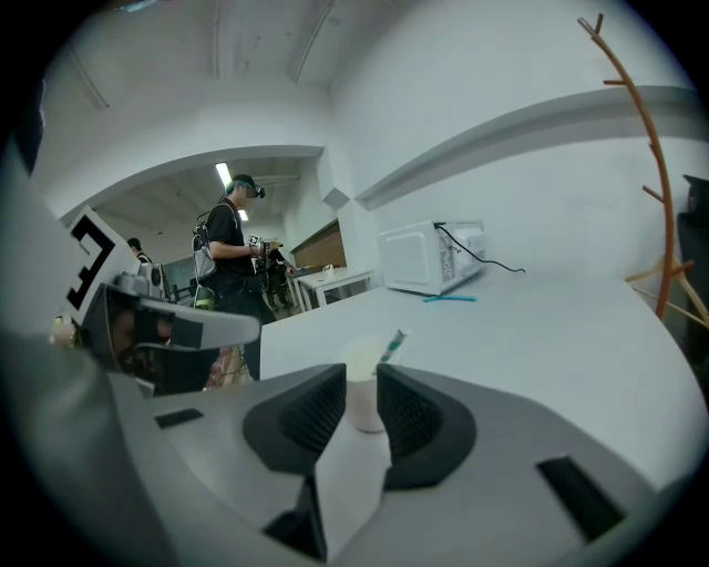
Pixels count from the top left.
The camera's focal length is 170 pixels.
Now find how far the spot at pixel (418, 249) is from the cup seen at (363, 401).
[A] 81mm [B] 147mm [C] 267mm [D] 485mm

[D] 485mm

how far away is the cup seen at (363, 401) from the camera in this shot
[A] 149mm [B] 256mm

[A] 149mm

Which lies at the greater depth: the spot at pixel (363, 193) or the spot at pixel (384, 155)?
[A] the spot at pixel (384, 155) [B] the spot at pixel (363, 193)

[B] the spot at pixel (363, 193)

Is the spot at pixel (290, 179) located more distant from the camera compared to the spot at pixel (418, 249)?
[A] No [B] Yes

[B] Yes

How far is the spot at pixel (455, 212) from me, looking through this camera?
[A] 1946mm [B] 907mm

[B] 907mm

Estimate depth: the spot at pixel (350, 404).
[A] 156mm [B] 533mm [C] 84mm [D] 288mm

[A] 156mm

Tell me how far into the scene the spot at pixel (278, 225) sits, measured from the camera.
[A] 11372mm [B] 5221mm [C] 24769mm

[B] 5221mm

